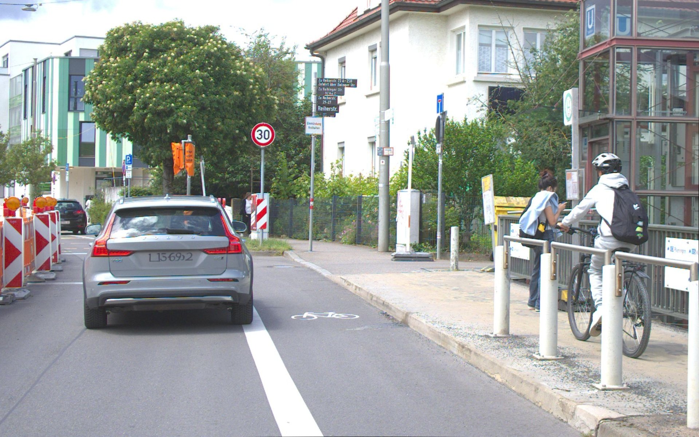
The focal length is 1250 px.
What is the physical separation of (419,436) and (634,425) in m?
1.29

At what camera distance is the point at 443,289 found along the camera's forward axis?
16.8 metres

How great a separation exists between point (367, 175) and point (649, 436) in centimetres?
3670

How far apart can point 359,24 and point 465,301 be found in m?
29.7

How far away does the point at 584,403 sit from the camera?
26.0 ft

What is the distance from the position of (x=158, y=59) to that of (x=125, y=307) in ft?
92.9

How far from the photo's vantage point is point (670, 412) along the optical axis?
7595 millimetres

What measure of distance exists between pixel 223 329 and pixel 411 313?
2172 mm

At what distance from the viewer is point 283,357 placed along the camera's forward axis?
36.4ft

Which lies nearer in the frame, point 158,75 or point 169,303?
point 169,303

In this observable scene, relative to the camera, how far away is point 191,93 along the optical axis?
39759 millimetres

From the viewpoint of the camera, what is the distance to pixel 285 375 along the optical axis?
10.1m

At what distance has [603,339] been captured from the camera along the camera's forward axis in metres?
10.3

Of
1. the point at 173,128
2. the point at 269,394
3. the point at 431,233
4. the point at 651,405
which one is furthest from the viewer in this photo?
the point at 173,128

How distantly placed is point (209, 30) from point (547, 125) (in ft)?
51.1

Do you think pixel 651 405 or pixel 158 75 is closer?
pixel 651 405

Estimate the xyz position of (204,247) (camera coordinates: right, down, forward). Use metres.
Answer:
(-1.46, 0.33, 12.71)

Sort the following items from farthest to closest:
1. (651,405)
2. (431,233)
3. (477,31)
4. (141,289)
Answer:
(477,31) > (431,233) > (141,289) > (651,405)

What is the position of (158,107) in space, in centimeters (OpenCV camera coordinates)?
(-604, -337, 3992)

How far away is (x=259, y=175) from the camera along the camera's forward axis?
166 feet

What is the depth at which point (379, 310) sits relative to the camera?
605 inches

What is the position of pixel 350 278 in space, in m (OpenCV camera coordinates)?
(0.05, 1.03, 20.26)
